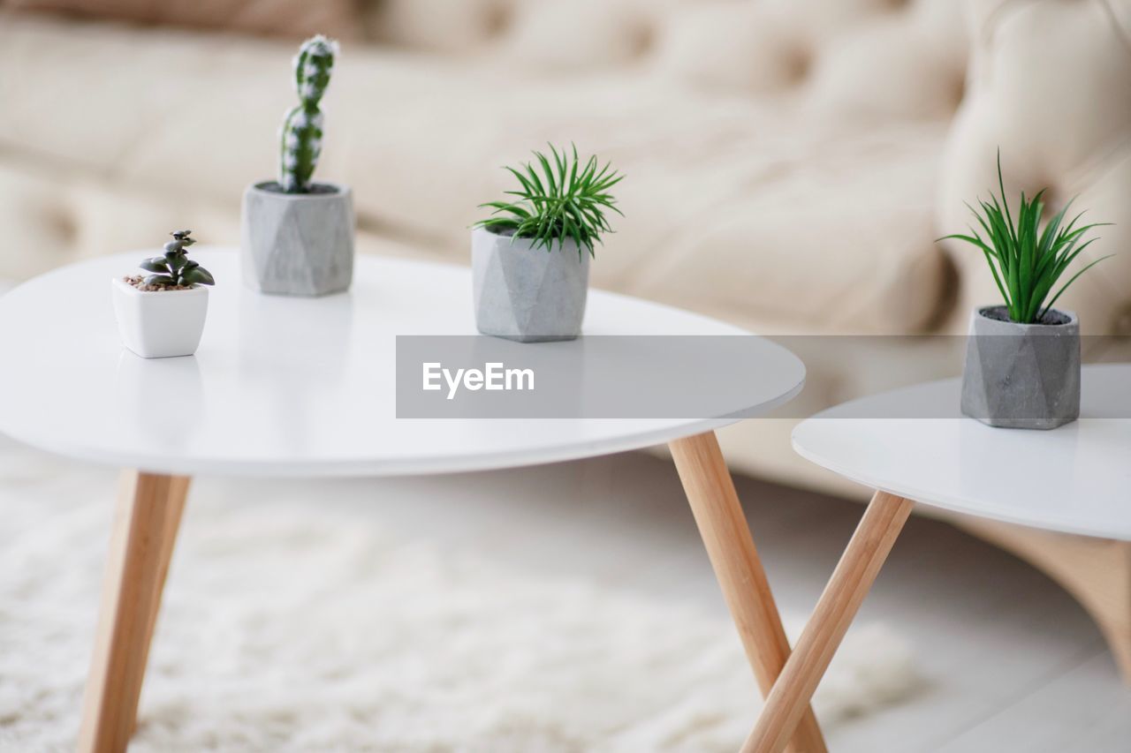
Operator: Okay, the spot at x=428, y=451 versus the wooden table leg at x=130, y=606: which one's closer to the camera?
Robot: the spot at x=428, y=451
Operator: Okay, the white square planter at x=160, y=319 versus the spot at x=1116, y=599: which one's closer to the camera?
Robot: the white square planter at x=160, y=319
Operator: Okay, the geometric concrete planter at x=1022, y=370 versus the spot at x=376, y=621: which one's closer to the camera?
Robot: the geometric concrete planter at x=1022, y=370
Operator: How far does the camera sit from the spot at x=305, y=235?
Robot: about 1.53 m
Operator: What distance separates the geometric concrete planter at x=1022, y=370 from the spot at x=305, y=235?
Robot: about 0.55 m
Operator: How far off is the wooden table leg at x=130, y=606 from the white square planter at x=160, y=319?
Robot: about 0.21 m
